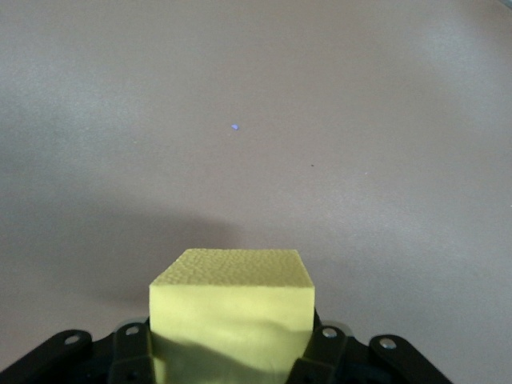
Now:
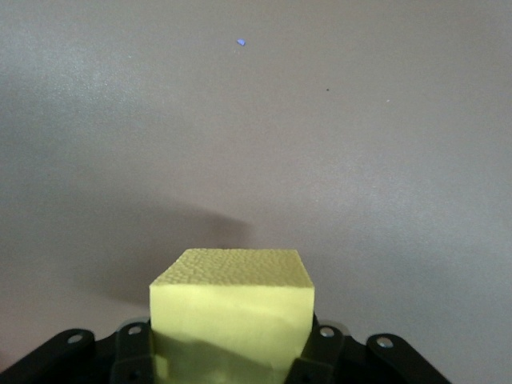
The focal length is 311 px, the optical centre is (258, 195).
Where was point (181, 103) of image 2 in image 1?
[181, 181]
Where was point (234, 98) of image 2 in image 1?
[229, 175]
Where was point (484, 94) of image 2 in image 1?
[449, 165]
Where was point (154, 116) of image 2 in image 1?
[157, 193]
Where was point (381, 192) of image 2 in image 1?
[364, 254]
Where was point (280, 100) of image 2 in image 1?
[271, 176]
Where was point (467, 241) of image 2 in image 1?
[444, 295]
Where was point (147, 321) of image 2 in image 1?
on the gripper
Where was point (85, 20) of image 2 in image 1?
[95, 111]
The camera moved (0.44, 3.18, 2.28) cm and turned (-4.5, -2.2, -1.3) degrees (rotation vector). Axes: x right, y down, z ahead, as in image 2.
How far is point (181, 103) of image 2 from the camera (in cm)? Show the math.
Match in image 1: (181, 181)
Lens distortion: small
Without the rotation = (181, 181) rotated by (4.5, 2.2, 1.3) degrees = (194, 155)
Disparity in y = 155 - 103 = 52 px
Pixels from centre = 155 - 195 = -40 px
Depth = (focal length · move down - pixels from centre · move ahead) / disparity = (311 · 3.18 - (-40) · 2.28) / 52 = (988.98 - (-91.2)) / 52 = 1080.18 / 52 = 20.8 cm
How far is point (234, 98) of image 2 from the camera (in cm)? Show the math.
Match in image 1: (229, 175)
Lens distortion: small
Without the rotation = (229, 175) rotated by (4.5, 2.2, 1.3) degrees = (242, 150)
Disparity in y = 150 - 98 = 52 px
Pixels from centre = 150 - 195 = -45 px
Depth = (focal length · move down - pixels from centre · move ahead) / disparity = (311 · 3.18 - (-45) · 2.28) / 52 = (988.98 - (-102.6)) / 52 = 1091.58 / 52 = 21.0 cm
